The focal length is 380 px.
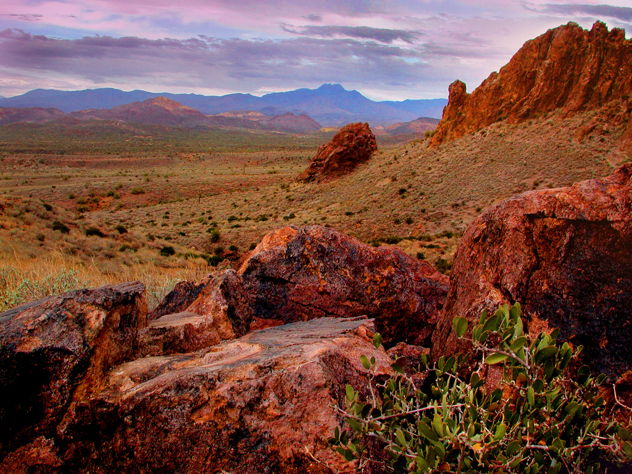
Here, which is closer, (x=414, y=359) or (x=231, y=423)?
(x=231, y=423)

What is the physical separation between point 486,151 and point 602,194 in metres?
32.7

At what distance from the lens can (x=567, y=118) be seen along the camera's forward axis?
31.4 metres

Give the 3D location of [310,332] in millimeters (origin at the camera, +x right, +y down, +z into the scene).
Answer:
(-58, 1055, 4238)

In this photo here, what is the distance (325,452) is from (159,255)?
1731cm

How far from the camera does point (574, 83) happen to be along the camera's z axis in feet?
106

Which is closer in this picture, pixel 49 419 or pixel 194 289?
pixel 49 419

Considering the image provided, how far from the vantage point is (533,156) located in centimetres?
2911

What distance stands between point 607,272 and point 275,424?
3.16m

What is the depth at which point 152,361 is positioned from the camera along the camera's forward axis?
328 cm

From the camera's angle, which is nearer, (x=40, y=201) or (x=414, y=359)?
(x=414, y=359)

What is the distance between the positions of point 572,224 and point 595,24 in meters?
38.5

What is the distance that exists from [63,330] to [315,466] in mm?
2101

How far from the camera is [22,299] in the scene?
17.7ft

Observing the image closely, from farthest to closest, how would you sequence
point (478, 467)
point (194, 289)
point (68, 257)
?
point (68, 257), point (194, 289), point (478, 467)

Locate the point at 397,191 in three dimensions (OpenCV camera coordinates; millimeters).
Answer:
(7176, -4035, 33625)

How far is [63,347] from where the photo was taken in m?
2.81

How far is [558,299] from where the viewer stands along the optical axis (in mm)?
3590

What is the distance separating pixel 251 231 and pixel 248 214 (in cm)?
966

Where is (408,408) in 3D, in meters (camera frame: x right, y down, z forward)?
(0.53, 0.99, 2.20)

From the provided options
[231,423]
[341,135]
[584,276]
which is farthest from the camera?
[341,135]

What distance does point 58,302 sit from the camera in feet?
10.2

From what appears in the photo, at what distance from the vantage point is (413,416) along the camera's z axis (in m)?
2.40
